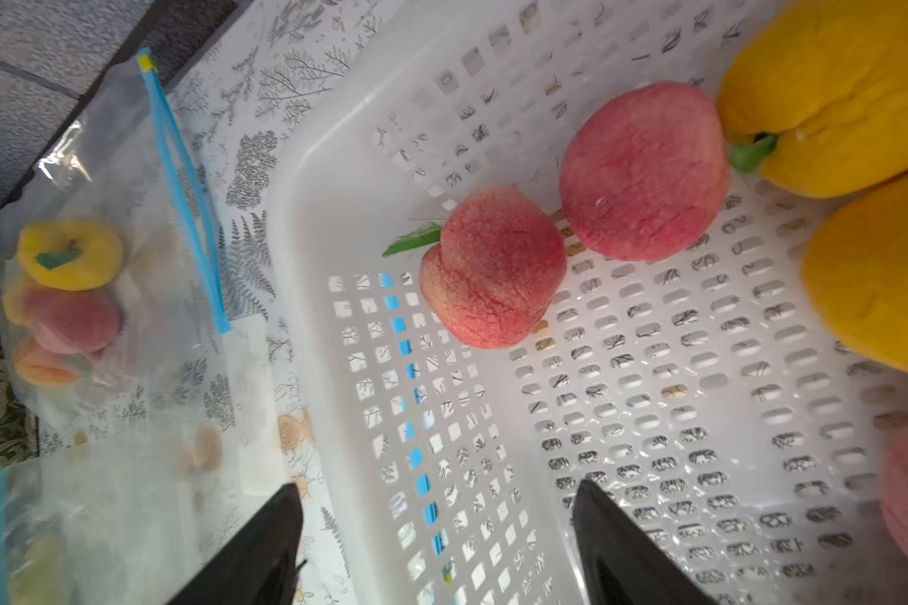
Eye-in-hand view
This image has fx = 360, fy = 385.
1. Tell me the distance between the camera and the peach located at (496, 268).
14.2 centimeters
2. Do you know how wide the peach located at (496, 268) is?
5.6 centimeters
